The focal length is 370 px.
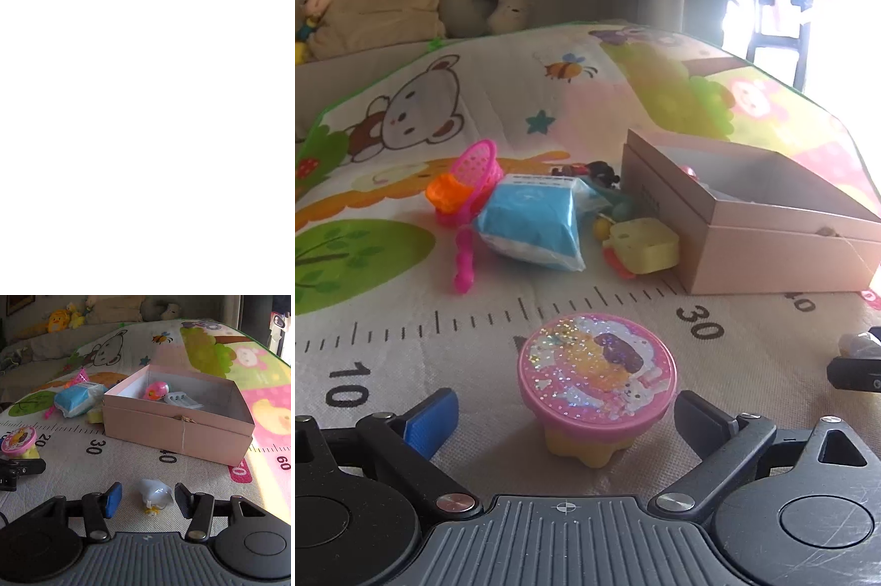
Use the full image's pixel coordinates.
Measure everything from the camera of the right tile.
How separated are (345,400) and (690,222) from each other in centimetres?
22.4

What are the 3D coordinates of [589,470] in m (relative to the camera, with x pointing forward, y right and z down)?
(0.138, 0.001, 0.071)

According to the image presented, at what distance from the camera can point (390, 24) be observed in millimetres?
818

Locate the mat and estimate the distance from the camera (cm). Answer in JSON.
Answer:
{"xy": [739, 100], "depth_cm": 50.5}

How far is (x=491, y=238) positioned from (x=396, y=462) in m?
0.171

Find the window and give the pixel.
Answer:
[863,74]

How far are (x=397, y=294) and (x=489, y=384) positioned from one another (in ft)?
0.318

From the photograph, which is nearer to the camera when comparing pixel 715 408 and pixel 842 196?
pixel 715 408

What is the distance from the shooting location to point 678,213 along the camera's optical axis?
0.832ft

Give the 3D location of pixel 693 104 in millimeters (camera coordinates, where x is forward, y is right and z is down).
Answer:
(503, 164, -288)

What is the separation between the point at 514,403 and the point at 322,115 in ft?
2.639

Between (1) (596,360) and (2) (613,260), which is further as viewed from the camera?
(2) (613,260)

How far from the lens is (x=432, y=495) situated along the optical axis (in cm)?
5.9

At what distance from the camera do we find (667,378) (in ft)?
0.412

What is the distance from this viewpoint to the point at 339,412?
138 millimetres

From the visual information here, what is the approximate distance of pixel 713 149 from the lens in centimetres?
38.0

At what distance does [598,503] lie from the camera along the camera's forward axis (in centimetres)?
6.0

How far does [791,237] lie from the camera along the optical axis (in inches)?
8.94

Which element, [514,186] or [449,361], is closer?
[449,361]
